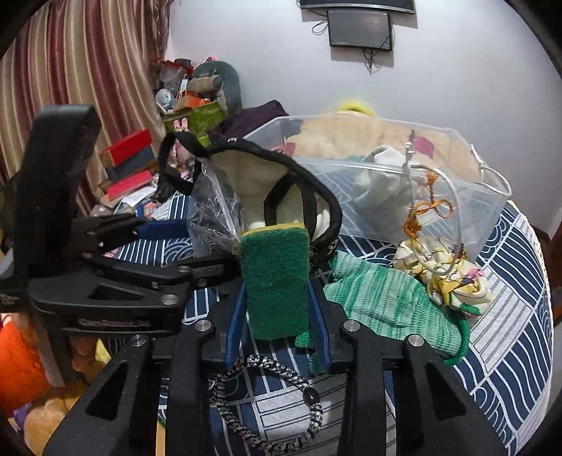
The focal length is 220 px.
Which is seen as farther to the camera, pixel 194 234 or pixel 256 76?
pixel 256 76

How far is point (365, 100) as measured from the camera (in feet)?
3.807

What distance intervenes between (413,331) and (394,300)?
0.072 ft

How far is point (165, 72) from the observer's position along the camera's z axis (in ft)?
4.466

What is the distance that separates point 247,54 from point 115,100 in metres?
1.092

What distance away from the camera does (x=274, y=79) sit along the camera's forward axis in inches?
52.28

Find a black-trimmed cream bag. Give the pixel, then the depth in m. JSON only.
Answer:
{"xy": [267, 182], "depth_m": 0.157}

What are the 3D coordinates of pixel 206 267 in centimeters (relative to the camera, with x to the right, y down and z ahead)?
(-4.0, 2.0, 12.0)

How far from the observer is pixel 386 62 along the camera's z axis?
35.67 inches

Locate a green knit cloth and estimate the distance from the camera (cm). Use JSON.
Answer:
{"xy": [379, 298], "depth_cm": 11.0}

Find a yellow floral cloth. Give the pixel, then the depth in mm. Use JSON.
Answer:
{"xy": [453, 277], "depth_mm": 97}

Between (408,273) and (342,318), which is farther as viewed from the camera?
(408,273)

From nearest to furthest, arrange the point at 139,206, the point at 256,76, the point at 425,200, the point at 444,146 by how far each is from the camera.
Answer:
the point at 425,200
the point at 444,146
the point at 139,206
the point at 256,76

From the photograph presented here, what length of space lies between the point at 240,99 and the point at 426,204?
68.86 inches

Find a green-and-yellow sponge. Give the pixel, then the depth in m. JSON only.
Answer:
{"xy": [276, 277], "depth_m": 0.105}

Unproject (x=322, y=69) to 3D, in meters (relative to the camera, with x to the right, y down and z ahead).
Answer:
(0.320, -1.107, 1.141)

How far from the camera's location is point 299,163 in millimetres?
141

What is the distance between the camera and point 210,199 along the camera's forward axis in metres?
0.133

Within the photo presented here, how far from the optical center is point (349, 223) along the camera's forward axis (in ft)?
0.580

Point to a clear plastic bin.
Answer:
(404, 196)

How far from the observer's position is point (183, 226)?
0.184 m

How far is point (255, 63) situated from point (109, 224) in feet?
5.649
